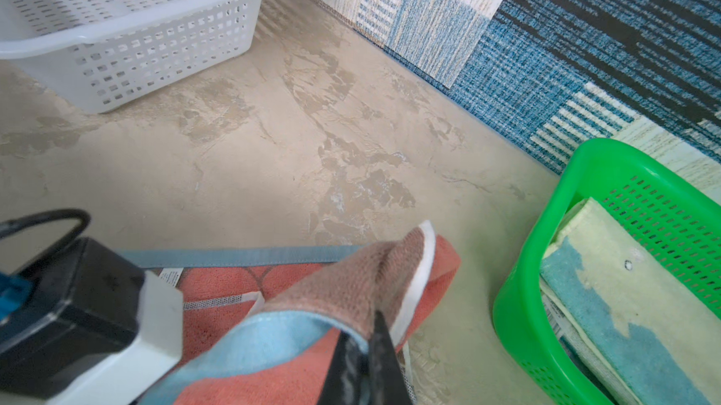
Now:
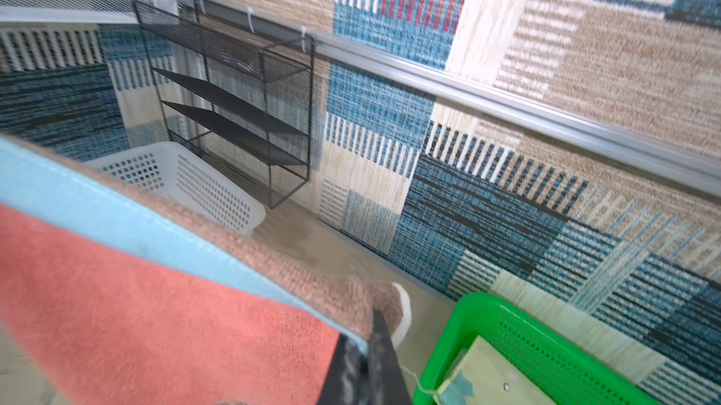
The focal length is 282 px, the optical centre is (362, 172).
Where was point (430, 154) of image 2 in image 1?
out of view
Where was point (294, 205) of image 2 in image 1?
[320, 5]
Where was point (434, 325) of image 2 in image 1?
[511, 179]
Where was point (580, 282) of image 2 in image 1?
out of view
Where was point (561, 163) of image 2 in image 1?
out of view
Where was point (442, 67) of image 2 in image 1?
out of view
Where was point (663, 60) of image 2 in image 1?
out of view
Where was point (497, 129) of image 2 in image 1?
out of view
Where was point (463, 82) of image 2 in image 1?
out of view
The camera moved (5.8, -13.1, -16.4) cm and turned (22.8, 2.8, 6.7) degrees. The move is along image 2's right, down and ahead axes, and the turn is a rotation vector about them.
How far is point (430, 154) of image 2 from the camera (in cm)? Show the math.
In image 1: out of view, so can't triangulate
Depth ≈ 51.1 cm
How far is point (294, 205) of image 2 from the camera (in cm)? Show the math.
In image 1: (320, 5)
Lens distortion: small, but non-square pixels can throw off triangulation
Depth ≈ 72.1 cm
